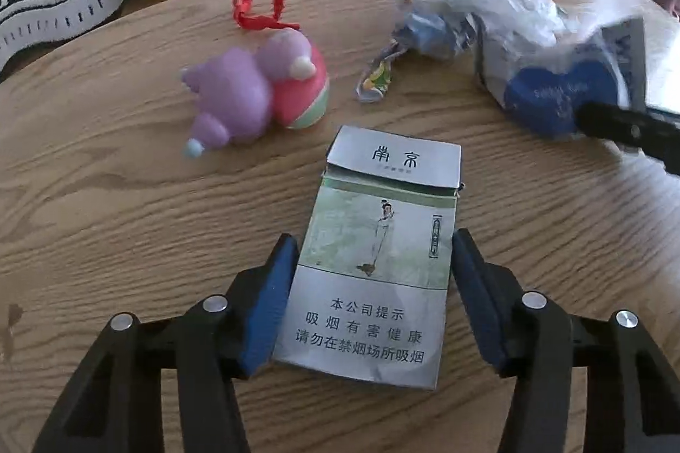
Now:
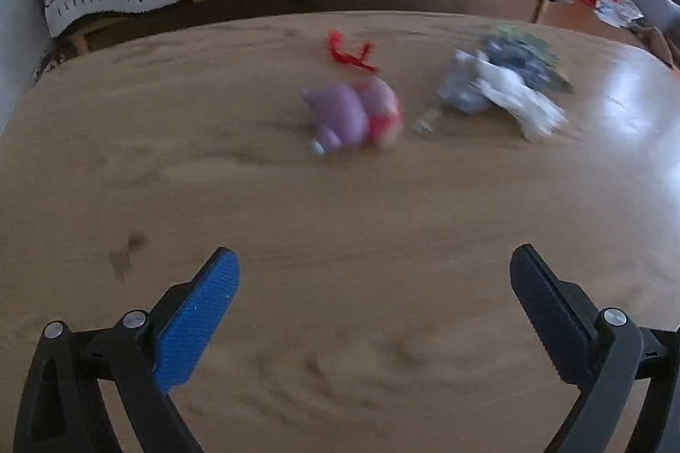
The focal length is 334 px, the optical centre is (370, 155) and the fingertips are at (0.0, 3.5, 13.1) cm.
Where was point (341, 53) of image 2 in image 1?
[249, 15]
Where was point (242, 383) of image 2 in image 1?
out of view
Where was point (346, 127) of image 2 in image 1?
[237, 107]
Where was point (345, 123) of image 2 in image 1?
[235, 102]
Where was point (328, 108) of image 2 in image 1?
[210, 84]
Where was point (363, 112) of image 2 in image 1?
[262, 80]
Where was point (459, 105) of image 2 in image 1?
[417, 41]
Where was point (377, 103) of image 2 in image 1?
[282, 61]
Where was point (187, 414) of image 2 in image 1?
out of view
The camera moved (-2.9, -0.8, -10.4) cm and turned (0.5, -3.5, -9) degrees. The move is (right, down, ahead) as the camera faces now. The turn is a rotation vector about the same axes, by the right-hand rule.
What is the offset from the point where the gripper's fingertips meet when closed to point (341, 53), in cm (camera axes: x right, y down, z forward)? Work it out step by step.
Same point in image 1: (249, 15)
Lens distortion: too large to triangulate
Estimated depth ~ 33.0 cm
Right of the camera ~ -3.0 cm
Down from the camera ~ -10.4 cm
From the fingertips = (right, down, depth) - fingertips = (-3.0, -10.4, 33.0) - (0.0, 3.5, 13.1) = (-3.0, -13.9, 19.9) cm
Between the fingers? no
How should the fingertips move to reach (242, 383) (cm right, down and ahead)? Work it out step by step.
Same point in image 1: out of view, so can't triangulate
Estimated depth ~ 15.8 cm
Right of the camera ~ -7.9 cm
Down from the camera ~ 14.0 cm
From the fingertips = (right, down, depth) - fingertips = (-7.9, 14.0, 15.8) - (0.0, 3.5, 13.1) = (-7.9, 10.5, 2.7) cm
Between the fingers? no
